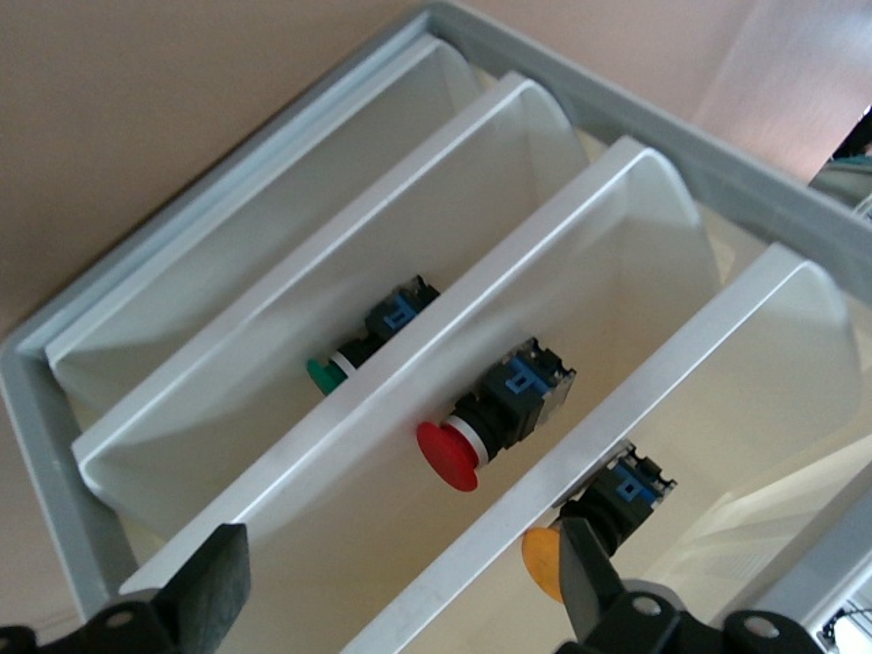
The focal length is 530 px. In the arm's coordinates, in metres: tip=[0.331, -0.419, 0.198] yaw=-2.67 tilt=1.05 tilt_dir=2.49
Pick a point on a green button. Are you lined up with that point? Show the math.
Green button: at (327, 375)
Where the gripper would land if lowered straight down: (162, 185)
Offset right in the picture ≈ 0.018 m
Offset up in the picture ≈ -0.063 m
Picture right, in the arm's axes = (cos(yaw), sin(yaw)) = (cos(-2.67), sin(-2.67)) = (-0.891, -0.454)
Picture up, in the arm's axes = (-sin(yaw), cos(yaw)) = (0.454, -0.891)
Move = offset right * picture right + offset up * picture up = 0.018 * (-0.891, -0.454) + (-0.063) * (0.454, -0.891) = (-0.045, 0.048) m
Target = tip + move = (0.331, -0.419) + (-0.045, 0.048) = (0.286, -0.371) m
Length of the move = sqrt((-0.045)^2 + 0.048^2) = 0.066 m
Lined up (within 0.02 m)? 0.066 >= 0.02, so no
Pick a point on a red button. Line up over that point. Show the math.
Red button: at (450, 455)
Where the gripper would land if lowered straight down: (162, 185)
Offset right in the picture ≈ 0.040 m
Offset up in the picture ≈ -0.058 m
Picture right, in the arm's axes = (cos(yaw), sin(yaw)) = (cos(-2.67), sin(-2.67)) = (-0.891, -0.454)
Picture up, in the arm's axes = (-sin(yaw), cos(yaw)) = (0.454, -0.891)
Move = offset right * picture right + offset up * picture up = 0.040 * (-0.891, -0.454) + (-0.058) * (0.454, -0.891) = (-0.062, 0.034) m
Target = tip + move = (0.331, -0.419) + (-0.062, 0.034) = (0.269, -0.385) m
Length of the move = sqrt((-0.062)^2 + 0.034^2) = 0.071 m
Lined up to begin with (within 0.02 m)? 0.071 >= 0.02, so no
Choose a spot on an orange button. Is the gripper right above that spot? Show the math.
Orange button: at (545, 562)
Where the gripper would land if lowered straight down: (162, 185)
Offset right in the picture ≈ 0.046 m
Offset up in the picture ≈ -0.076 m
Picture right, in the arm's axes = (cos(yaw), sin(yaw)) = (cos(-2.67), sin(-2.67)) = (-0.891, -0.454)
Picture up, in the arm's axes = (-sin(yaw), cos(yaw)) = (0.454, -0.891)
Move = offset right * picture right + offset up * picture up = 0.046 * (-0.891, -0.454) + (-0.076) * (0.454, -0.891) = (-0.075, 0.047) m
Target = tip + move = (0.331, -0.419) + (-0.075, 0.047) = (0.256, -0.372) m
Length of the move = sqrt((-0.075)^2 + 0.047^2) = 0.089 m
Lined up (within 0.02 m)? 0.089 >= 0.02, so no
